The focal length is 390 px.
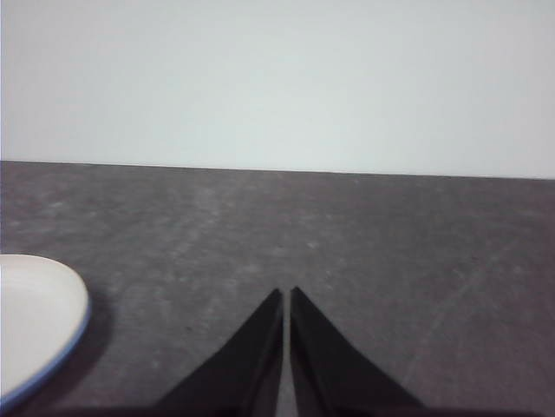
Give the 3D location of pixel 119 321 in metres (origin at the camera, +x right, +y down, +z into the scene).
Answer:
(-0.153, 0.106, 0.365)

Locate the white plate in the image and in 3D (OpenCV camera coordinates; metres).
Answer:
[35, 317], at (-0.226, 0.100, 0.356)

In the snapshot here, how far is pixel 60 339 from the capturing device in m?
0.325

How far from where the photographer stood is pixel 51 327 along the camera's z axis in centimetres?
34.1

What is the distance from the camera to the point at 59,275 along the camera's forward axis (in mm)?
380

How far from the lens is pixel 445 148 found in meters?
0.693

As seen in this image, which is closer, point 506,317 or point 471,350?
point 471,350

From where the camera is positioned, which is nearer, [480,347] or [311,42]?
[480,347]

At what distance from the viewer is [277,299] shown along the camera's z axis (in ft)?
0.375

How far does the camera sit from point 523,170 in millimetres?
691

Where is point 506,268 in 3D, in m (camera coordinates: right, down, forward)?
(0.249, 0.069, 0.441)

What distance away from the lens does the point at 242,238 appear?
51.2 centimetres

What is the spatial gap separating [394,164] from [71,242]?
1.748 feet

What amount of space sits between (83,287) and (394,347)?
281 mm

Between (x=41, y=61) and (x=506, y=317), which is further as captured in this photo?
(x=41, y=61)

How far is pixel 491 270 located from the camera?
0.437 m

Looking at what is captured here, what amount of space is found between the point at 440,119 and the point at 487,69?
4.00 inches

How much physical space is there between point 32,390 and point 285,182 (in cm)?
48.9
